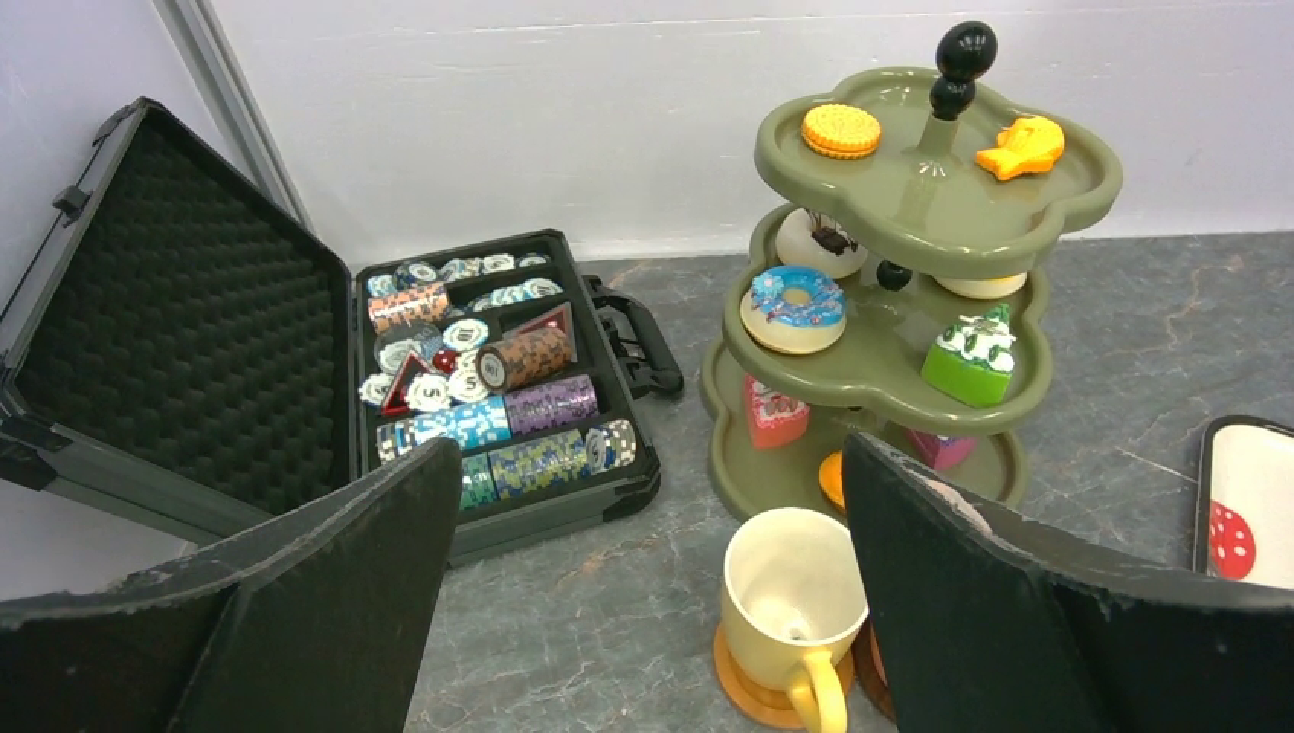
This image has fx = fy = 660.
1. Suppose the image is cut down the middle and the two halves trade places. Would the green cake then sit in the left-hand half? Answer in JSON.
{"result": "yes"}
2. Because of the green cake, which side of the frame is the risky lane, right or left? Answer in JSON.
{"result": "right"}
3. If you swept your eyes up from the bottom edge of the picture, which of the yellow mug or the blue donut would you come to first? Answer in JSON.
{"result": "the yellow mug"}
